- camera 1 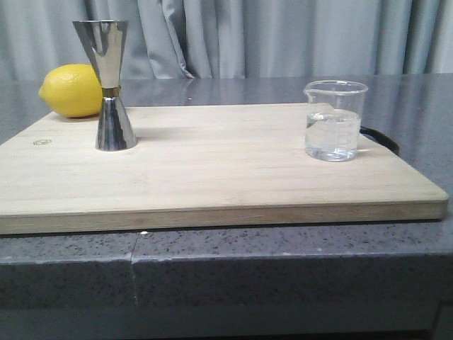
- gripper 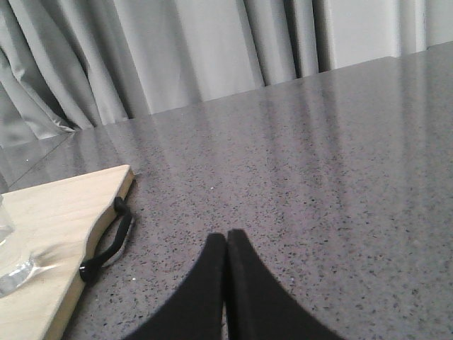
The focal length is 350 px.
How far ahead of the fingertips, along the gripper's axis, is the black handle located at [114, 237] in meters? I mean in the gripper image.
0.174

